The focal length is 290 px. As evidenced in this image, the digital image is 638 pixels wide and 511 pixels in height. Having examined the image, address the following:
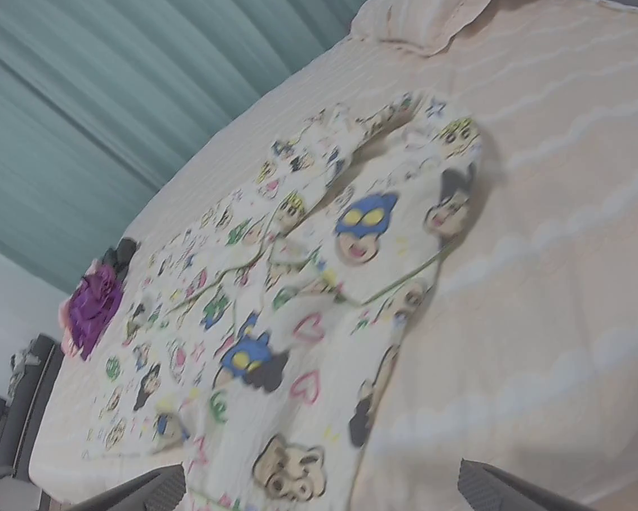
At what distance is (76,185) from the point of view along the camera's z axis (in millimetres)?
1616

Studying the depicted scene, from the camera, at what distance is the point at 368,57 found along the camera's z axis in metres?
0.620

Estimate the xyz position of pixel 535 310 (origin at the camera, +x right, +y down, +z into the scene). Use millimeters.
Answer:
(112, 23, 127)

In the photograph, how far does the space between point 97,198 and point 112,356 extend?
1.807 m

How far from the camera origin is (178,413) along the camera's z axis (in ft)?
0.752

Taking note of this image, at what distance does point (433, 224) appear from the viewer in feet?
0.579

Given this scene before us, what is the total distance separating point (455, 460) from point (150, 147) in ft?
6.392

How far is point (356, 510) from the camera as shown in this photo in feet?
0.373

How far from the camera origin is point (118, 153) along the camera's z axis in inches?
59.83

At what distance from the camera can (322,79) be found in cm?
73.0

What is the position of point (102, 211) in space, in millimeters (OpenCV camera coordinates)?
(-1503, -375, 1784)

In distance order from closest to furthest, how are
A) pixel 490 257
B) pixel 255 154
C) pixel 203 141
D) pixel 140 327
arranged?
pixel 490 257 → pixel 140 327 → pixel 255 154 → pixel 203 141

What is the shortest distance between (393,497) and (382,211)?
0.542 ft

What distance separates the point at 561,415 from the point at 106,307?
894mm

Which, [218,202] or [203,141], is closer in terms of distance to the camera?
[218,202]

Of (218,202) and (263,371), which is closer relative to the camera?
(263,371)

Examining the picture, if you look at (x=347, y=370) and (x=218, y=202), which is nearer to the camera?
(x=347, y=370)

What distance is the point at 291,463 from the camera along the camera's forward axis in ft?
0.458

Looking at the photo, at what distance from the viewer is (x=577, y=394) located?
0.093 metres

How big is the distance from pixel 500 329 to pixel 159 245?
0.743 metres

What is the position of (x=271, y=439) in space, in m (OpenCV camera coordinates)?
(-0.029, 0.109, 0.150)

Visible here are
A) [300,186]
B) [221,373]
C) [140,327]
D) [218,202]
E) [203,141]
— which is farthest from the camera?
[203,141]
